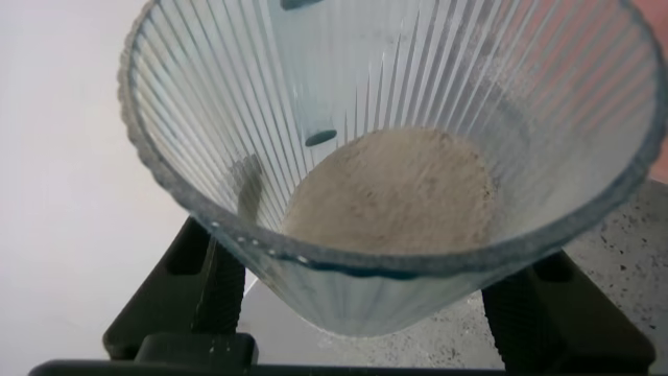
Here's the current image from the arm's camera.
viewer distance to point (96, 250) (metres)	0.466
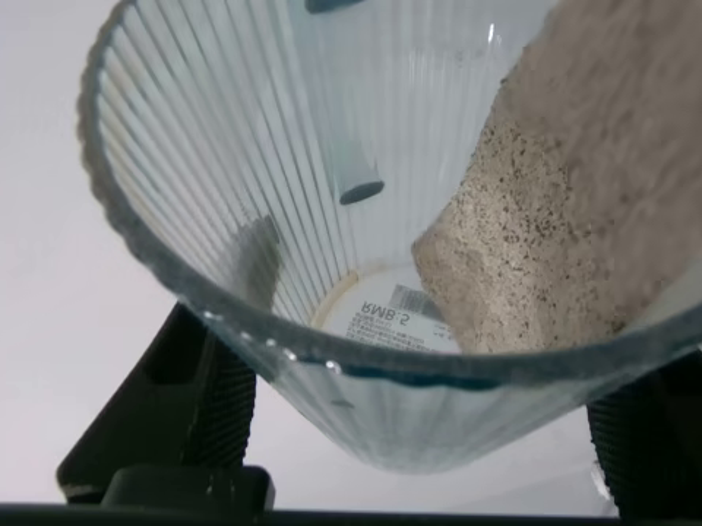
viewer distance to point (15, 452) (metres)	0.600
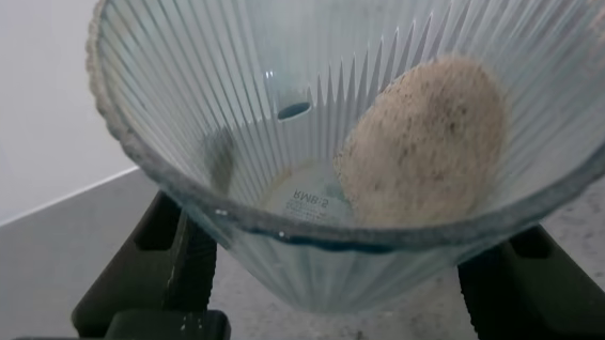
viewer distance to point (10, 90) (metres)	0.387
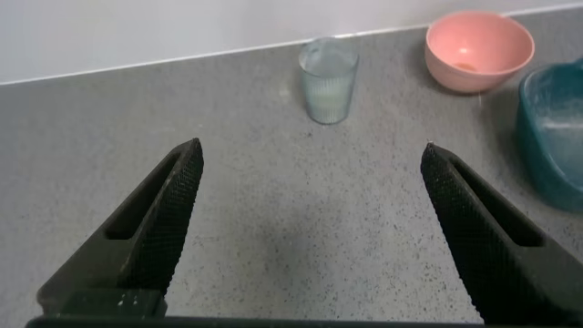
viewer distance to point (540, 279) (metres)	0.066
